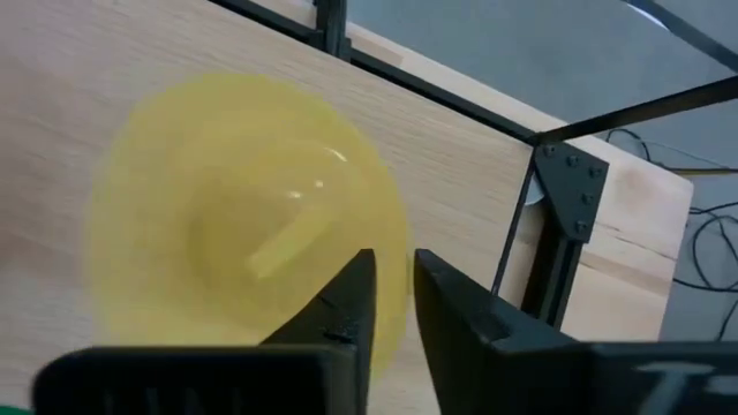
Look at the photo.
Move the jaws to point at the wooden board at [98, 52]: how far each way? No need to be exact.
Left by 139 millimetres, up by 65 millimetres

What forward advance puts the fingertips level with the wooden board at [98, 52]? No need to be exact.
97 millimetres

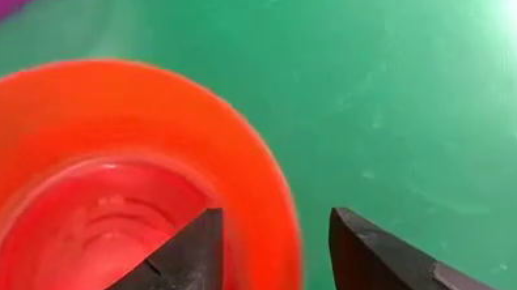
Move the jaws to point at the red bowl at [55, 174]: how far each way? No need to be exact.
Left by 78 millimetres, up by 0 millimetres

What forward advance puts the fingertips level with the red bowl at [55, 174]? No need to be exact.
44 millimetres

